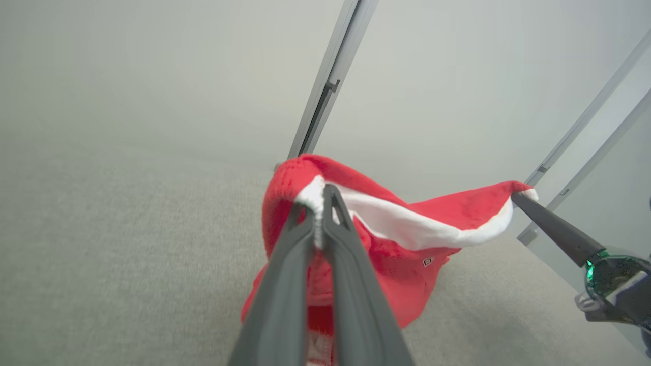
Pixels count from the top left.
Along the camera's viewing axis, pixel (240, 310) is 19.5 centimetres out.
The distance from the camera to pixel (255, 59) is 55.5 centimetres.
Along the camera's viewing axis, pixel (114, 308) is 16.4 centimetres out.
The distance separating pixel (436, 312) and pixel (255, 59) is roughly 57.3 centimetres.
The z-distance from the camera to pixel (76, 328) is 14.7 centimetres.
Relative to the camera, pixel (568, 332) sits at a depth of 33.6 centimetres.
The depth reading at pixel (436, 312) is 27.1 centimetres.
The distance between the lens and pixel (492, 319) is 29.5 centimetres.
